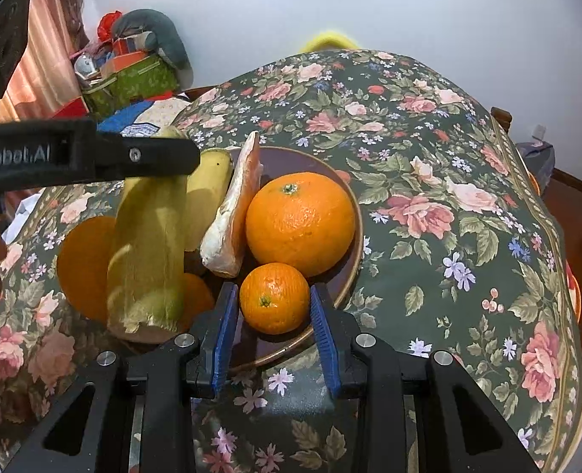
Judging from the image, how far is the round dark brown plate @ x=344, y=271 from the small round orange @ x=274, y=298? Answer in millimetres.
49 mm
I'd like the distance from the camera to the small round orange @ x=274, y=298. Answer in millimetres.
109 mm
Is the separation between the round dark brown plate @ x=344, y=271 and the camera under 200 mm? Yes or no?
yes
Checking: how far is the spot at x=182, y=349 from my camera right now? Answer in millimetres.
72 mm
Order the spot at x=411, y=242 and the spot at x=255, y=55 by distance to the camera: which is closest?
the spot at x=411, y=242
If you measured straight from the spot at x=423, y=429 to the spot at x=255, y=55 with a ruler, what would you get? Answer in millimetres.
1564 mm
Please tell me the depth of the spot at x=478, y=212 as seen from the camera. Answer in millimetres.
182 mm
